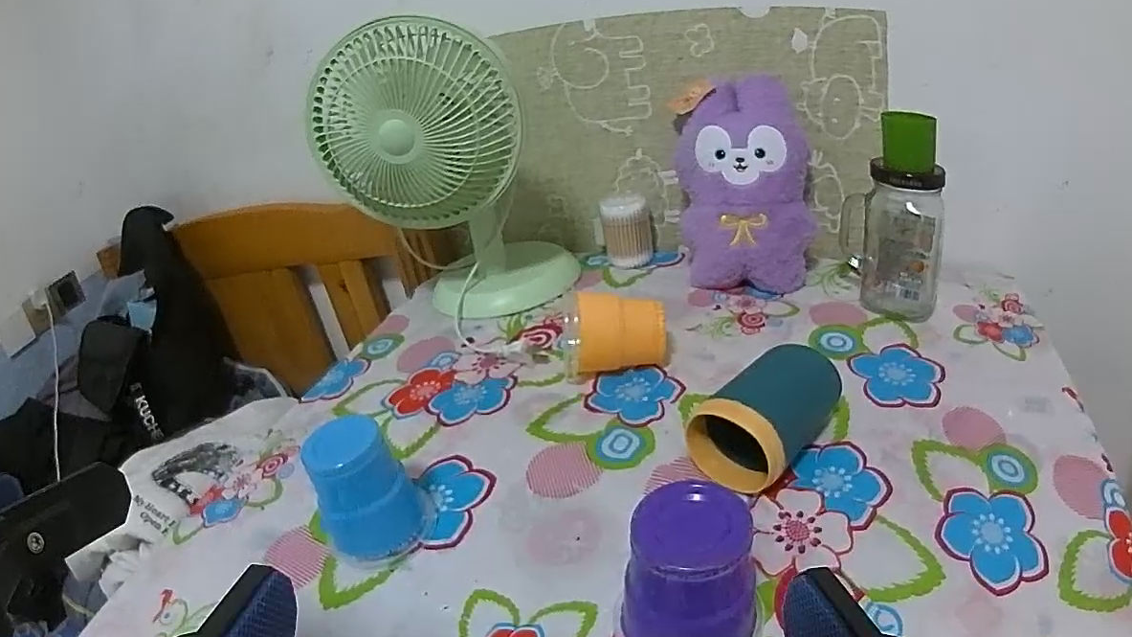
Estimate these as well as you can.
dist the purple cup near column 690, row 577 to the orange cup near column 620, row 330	262 mm
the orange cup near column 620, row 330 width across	76 mm
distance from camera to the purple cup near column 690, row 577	229 mm
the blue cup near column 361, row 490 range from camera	337 mm
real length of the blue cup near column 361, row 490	97 mm
